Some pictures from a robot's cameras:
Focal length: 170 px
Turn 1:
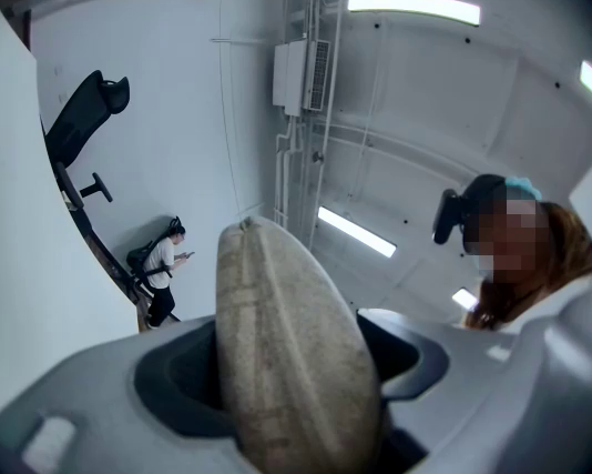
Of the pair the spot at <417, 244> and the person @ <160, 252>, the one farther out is the spot at <417, 244>.
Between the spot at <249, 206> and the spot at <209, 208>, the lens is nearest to the spot at <209, 208>.
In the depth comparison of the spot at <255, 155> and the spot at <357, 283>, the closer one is the spot at <255, 155>.
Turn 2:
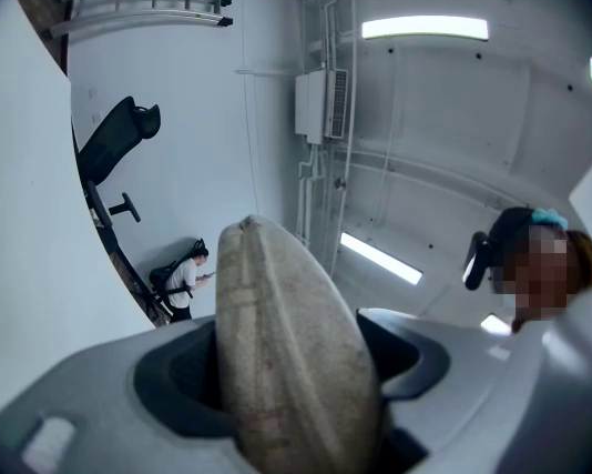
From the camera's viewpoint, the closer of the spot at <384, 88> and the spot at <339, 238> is the spot at <384, 88>.
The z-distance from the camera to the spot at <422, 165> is 1.61 m.
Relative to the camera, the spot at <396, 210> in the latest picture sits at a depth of 2.26 m.
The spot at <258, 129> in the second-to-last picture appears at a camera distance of 2.14 m.
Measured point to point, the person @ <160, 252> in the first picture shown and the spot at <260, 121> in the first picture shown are 2.18 m apart.
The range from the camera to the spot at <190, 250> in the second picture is 1.88 m.
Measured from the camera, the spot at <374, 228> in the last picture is 2.67 m away.
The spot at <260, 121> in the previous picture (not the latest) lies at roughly 2.09 m from the camera.
